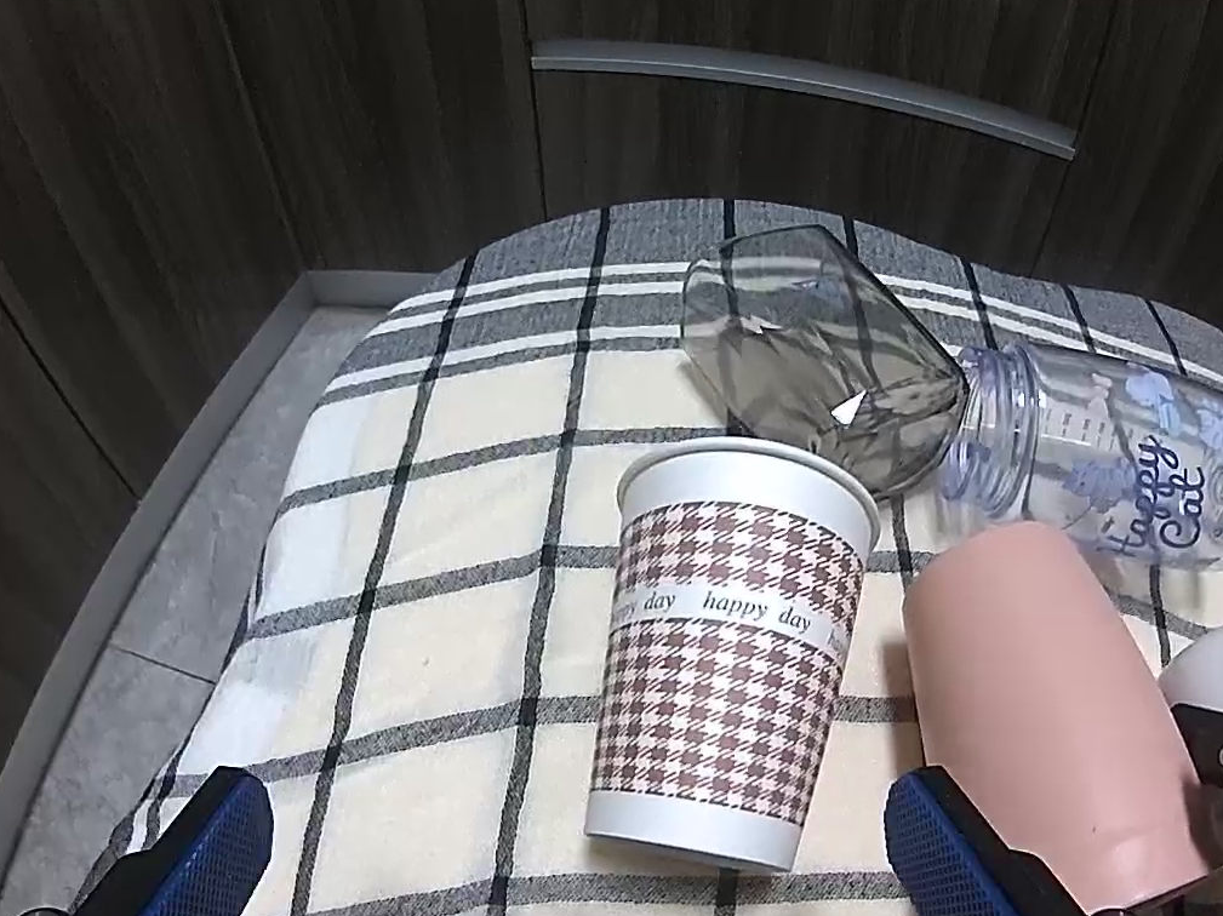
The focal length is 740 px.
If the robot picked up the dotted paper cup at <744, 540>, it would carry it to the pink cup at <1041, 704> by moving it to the right in the frame.
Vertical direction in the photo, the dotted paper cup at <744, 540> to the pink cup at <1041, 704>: down.
